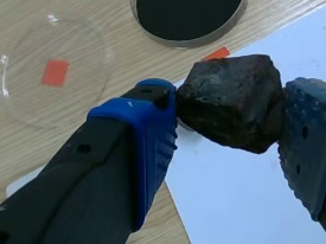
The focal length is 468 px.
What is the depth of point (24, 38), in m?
0.38
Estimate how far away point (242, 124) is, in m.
0.13
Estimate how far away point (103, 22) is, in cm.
36.6
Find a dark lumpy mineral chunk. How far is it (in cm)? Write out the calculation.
Location: (232, 101)
Edges: (177, 104), (282, 104)
Size in pixels = 282 - 177 = 105 px
Real size ~ 3.2 cm
Distance = focal length * real size / size in pixels = 468 * 3.2 / 105 = 14.3 cm
